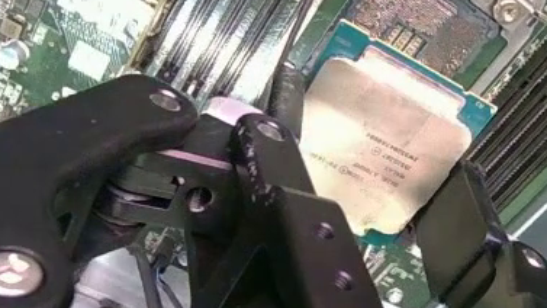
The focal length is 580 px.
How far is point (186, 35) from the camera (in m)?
0.212
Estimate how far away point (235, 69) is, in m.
0.219
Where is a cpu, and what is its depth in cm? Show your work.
Position in the image: (382, 148)
Opposite edges: (304, 97), (444, 181)
Size in pixels = sqrt((444 - 304)^2 + (181 - 97)^2) = 163 px
True size: about 4.2 cm
Distance from the camera = focal length * true size / size in pixels = 580 * 4.2 / 163 = 14.9 cm
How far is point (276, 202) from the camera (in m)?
0.088
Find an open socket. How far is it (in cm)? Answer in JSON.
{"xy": [430, 9], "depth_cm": 20.6}
